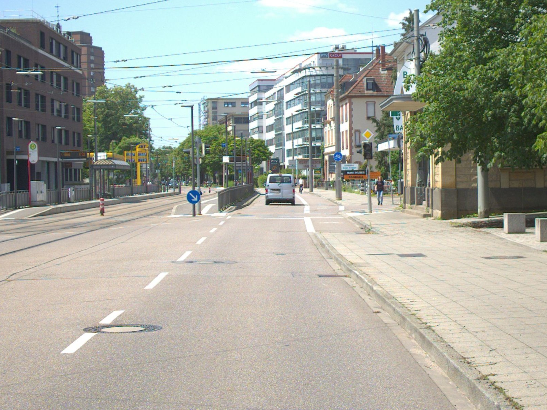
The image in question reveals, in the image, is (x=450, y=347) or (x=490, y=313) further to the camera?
(x=490, y=313)

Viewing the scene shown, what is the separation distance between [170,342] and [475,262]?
33.3 ft

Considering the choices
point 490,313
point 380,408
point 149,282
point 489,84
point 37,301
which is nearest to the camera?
point 380,408

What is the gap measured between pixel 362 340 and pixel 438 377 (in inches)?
80.2

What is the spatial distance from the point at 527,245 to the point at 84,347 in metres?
16.2

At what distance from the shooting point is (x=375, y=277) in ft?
58.6

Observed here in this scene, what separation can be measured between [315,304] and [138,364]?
5.46 m

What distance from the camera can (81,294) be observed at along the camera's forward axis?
16.2m

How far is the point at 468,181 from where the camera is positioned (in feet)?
129

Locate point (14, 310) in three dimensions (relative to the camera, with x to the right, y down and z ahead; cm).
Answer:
(-318, 128, 1442)

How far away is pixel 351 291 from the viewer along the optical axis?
16.8m

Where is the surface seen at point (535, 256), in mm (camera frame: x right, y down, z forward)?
(4811, 932, 21472)

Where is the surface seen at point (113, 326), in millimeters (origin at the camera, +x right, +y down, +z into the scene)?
(-1701, 1287, 12478)

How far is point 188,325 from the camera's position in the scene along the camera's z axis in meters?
12.5

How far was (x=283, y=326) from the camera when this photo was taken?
12.5 meters

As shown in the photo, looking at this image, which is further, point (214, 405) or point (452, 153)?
point (452, 153)

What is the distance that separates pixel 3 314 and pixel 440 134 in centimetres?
2118

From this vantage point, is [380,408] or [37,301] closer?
[380,408]

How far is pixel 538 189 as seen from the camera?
129 ft

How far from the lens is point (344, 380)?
29.6ft

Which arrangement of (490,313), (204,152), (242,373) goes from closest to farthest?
(242,373), (490,313), (204,152)

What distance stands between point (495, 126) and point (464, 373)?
24.5 meters

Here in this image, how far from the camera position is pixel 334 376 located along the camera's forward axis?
931 cm
